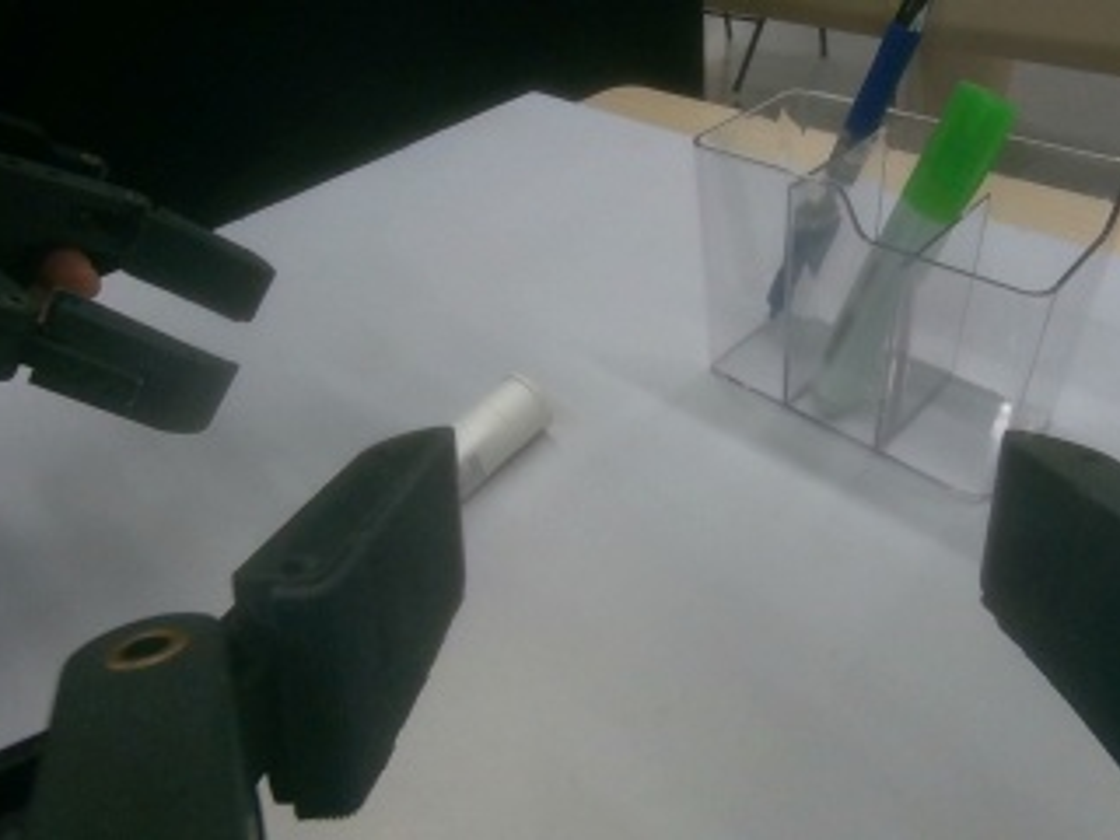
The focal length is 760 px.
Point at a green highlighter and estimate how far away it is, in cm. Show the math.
Position in the image: (957, 162)
Edge pixels: (829, 415), (988, 92)
Span in pixels = sqrt((988 - 829)^2 + (415 - 92)^2) = 360 px
True span: about 11.9 cm
Depth = focal length * true span / span in pixels = 760 * 11.9 / 360 = 25.1 cm
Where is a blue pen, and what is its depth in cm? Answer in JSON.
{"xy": [817, 218], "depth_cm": 24.1}
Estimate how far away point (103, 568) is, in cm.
27.6
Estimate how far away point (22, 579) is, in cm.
27.5
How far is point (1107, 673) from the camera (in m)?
0.079
